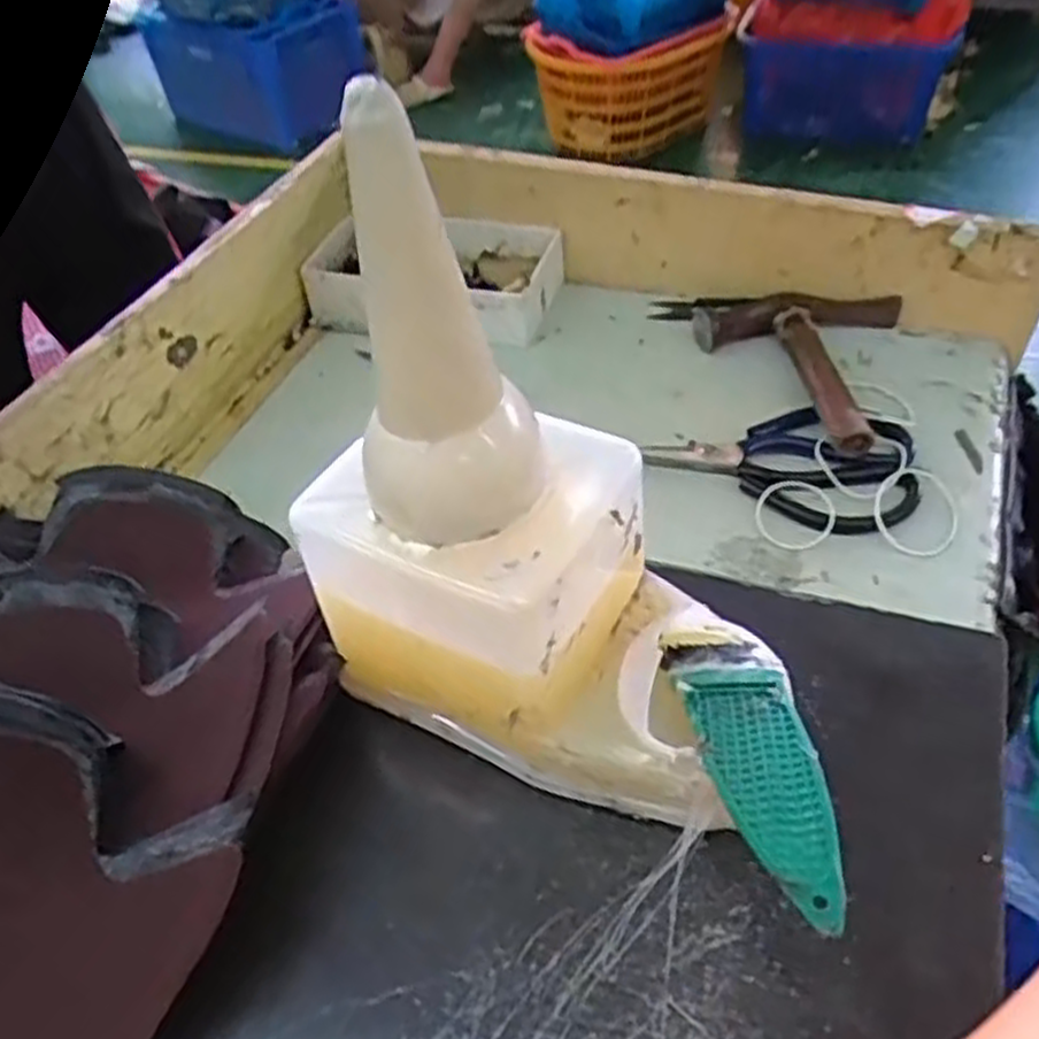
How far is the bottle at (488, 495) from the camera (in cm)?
33.9
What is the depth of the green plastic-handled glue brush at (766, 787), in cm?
33.6
